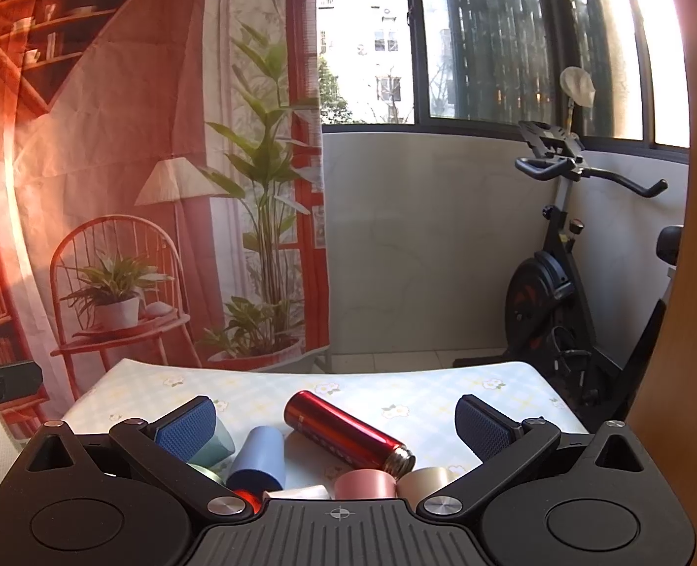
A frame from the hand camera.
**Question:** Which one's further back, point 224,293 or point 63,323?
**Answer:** I'd go with point 224,293.

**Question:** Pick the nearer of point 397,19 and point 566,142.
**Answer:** Point 566,142 is closer to the camera.

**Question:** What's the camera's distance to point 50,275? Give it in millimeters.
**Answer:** It's roughly 770 mm from the lens.

